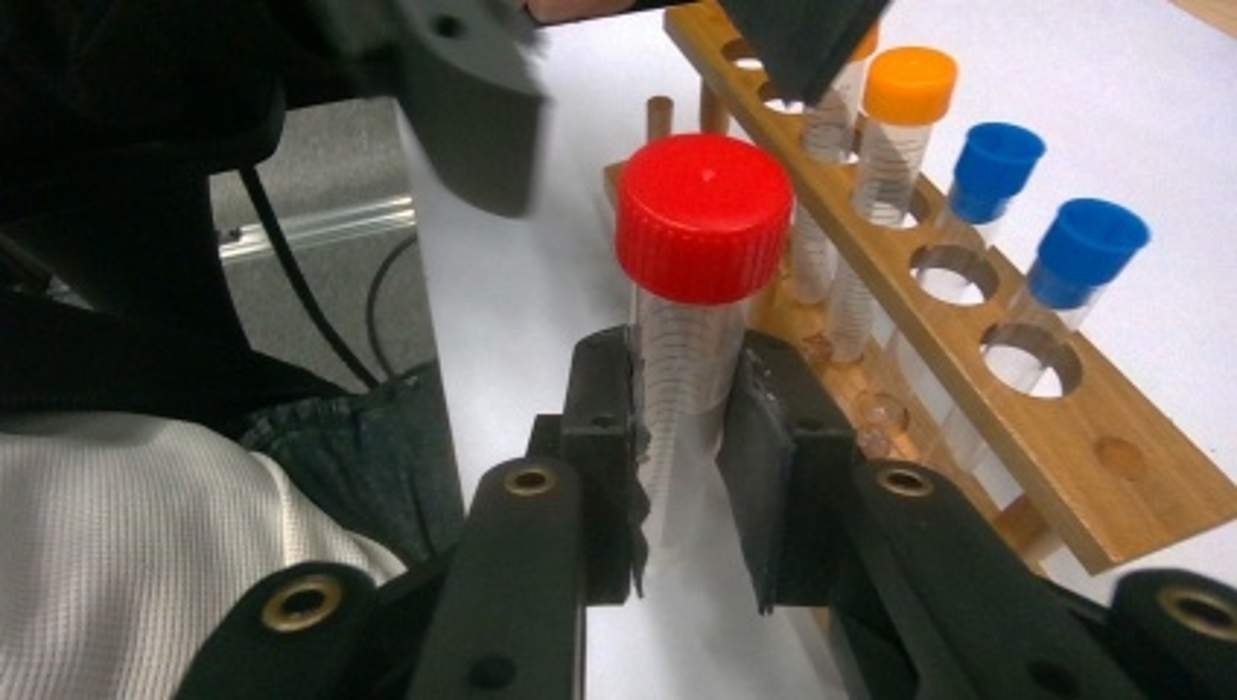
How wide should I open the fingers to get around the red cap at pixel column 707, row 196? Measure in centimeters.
1.6 cm

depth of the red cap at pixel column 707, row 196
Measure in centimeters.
5.9 cm

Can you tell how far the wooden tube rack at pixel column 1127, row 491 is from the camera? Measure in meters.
0.130 m

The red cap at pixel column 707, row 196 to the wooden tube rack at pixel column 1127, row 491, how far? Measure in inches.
5.0 in

